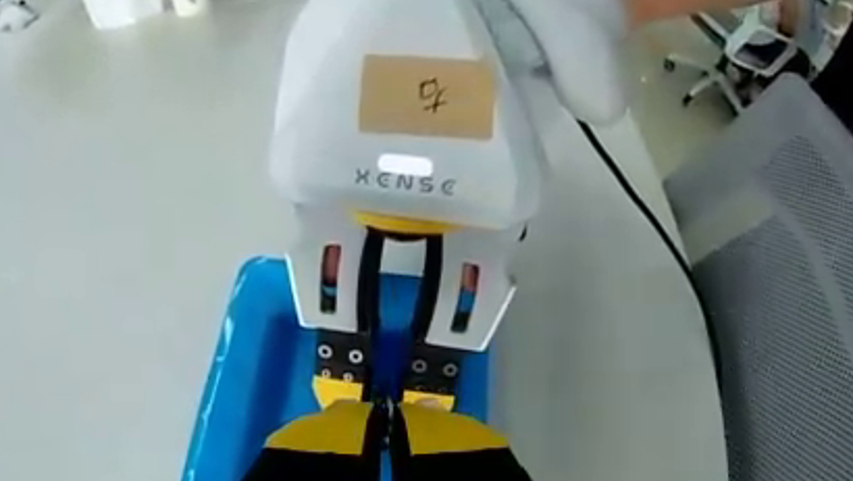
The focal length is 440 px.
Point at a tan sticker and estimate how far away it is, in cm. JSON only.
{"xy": [437, 98], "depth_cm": 7.9}
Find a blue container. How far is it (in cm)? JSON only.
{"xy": [256, 390], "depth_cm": 21.0}
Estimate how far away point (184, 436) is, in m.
0.196
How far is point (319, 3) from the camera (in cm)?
9.7
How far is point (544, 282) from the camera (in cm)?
27.0
